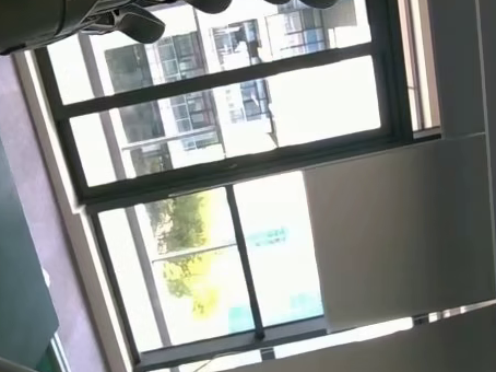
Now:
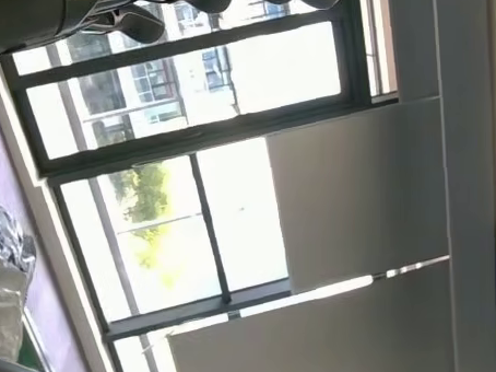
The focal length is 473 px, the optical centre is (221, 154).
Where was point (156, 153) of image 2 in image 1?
[193, 184]
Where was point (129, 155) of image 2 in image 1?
[166, 185]
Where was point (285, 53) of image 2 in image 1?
[325, 86]
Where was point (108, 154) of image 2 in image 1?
[146, 183]
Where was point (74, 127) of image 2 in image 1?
[113, 155]
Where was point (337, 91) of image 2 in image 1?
[377, 125]
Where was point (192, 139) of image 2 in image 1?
[229, 171]
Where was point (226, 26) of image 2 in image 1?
[266, 58]
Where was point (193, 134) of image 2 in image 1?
[230, 165]
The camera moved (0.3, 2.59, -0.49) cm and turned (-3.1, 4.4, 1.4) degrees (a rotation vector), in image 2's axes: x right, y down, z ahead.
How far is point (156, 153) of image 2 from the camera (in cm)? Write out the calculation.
Match in image 1: (193, 184)
Lens distortion: small
Without the rotation = (193, 184) rotated by (3.1, -4.4, -1.4) degrees = (157, 160)
Shift in y = 160 - 153 = 7 px, too small to triangulate
Depth by eye ≈ 207.7 cm
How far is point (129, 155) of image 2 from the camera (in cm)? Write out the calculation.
Match in image 1: (166, 185)
Lens distortion: small
Without the rotation = (166, 185) rotated by (3.1, -4.4, -1.4) degrees = (129, 161)
Shift in y = 161 - 155 = 6 px, too small to triangulate
Depth by eye ≈ 207.6 cm
